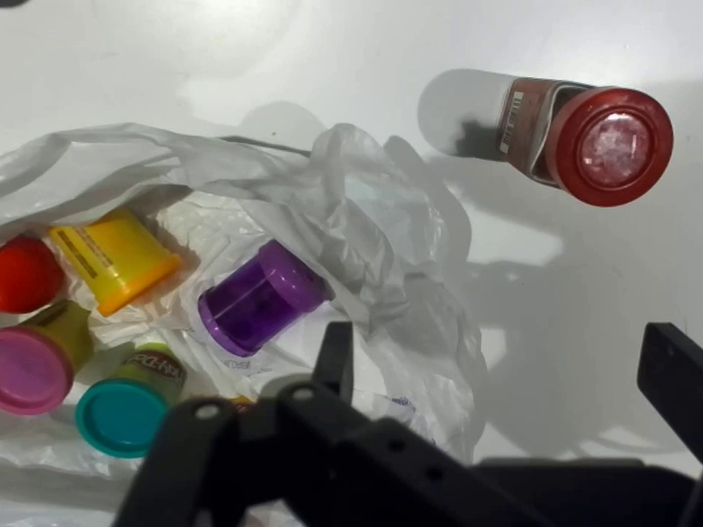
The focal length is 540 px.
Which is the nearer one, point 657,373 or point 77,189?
point 657,373

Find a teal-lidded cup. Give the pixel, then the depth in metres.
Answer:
(122, 417), 0.311 metres

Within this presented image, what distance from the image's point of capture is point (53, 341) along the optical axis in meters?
0.297

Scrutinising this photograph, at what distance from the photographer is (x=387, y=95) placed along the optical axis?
291 mm

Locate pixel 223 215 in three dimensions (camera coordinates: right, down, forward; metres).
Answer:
(-0.072, -0.027, 0.314)

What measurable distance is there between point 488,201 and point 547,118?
0.100 m

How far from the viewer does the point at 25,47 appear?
0.294 metres

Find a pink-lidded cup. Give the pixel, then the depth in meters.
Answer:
(21, 370), 0.303 meters

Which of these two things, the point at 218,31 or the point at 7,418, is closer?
the point at 218,31

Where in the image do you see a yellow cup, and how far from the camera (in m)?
[116, 255], 0.288 m

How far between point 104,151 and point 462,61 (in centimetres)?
17.9

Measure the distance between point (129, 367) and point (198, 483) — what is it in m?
0.250

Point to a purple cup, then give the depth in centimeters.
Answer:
[259, 297], 29.7 centimeters

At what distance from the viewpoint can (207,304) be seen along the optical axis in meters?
0.301

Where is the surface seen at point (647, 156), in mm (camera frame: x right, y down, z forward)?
(109, -39, 189)

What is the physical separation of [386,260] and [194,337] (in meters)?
0.155

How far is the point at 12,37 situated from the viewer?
0.293m

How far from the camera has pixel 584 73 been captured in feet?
0.917

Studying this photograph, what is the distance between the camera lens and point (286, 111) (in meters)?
0.297

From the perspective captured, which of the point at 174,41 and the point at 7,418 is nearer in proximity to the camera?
the point at 174,41

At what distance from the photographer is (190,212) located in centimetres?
31.7
